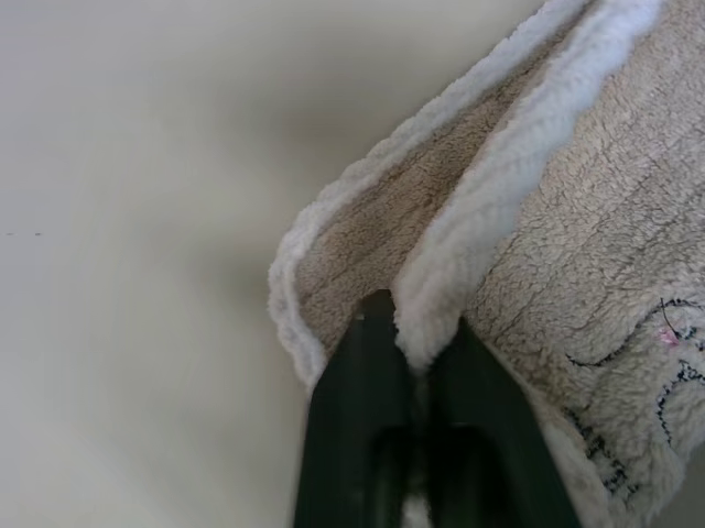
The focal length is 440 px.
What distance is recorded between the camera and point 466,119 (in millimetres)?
106

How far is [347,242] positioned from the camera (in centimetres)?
10.4

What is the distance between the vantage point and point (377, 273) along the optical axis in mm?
97

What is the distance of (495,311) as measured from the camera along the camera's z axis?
9.2 centimetres

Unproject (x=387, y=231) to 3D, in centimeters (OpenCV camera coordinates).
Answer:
(0.8, -0.8, 10.1)

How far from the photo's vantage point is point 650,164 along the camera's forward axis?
97 millimetres

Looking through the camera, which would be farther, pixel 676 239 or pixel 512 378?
pixel 676 239

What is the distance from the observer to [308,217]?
10.9 centimetres

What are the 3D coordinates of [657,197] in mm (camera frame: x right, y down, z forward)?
(67, -15, 94)

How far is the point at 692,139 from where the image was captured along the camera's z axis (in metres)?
0.096

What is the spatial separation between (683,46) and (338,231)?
92 mm

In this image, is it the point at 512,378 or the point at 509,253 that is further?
the point at 509,253

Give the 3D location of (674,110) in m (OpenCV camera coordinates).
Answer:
(0.074, -0.036, 0.099)

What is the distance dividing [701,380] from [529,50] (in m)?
0.082

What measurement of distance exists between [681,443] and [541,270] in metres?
0.040

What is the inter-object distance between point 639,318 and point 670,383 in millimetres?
13

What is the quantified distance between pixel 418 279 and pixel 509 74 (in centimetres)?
6.8

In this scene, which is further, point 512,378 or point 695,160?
point 695,160

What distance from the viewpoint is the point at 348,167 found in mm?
111

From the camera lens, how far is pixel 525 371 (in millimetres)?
88

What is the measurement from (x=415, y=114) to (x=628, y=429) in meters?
0.084
